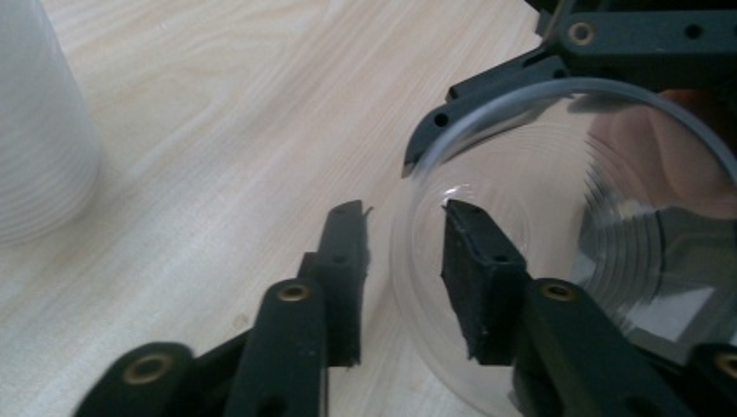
Q: What is the distance between point (600, 23) and point (642, 16), measured point to point? (Unit: centimeters)
A: 0.9 cm.
Q: From the camera, how far is point (310, 343)? (Unit: centimeters)
A: 5.9 cm.
Q: Need depth of point (525, 296) from the camera. (Unit: centimeters)
A: 7.1 cm.
Q: So which is further, point (600, 23) or point (131, 325)?
A: Point (131, 325).
